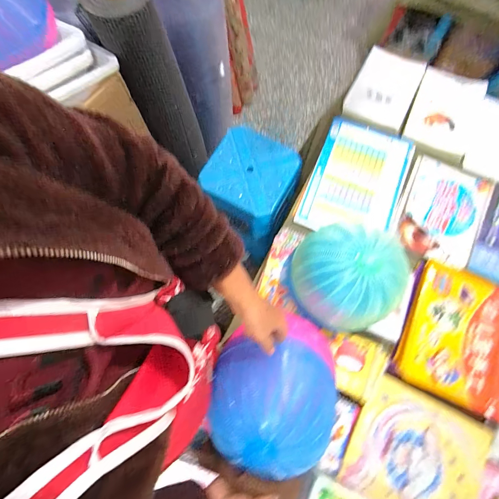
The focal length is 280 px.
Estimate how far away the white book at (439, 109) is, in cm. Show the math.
Endpoints: (456, 75), (429, 152)
True span ~ 24.9 cm
Span in the image = sqrt((456 - 429)**2 + (152 - 75)**2) = 82 px
Distance from the camera = focal length * true span / span in the image = 280 * 24.9 / 82 = 85.0 cm
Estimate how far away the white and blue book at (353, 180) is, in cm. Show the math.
Endpoints: (349, 120), (311, 230)
True span ~ 34.5 cm
Span in the image = sqrt((349 - 311)**2 + (230 - 120)**2) = 116 px
Distance from the camera = focal length * true span / span in the image = 280 * 34.5 / 116 = 83.3 cm
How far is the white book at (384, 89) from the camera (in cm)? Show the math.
Endpoints: (397, 55), (368, 123)
True span ~ 23.9 cm
Span in the image = sqrt((397 - 368)**2 + (123 - 55)**2) = 74 px
Distance from the camera = focal length * true span / span in the image = 280 * 23.9 / 74 = 90.4 cm
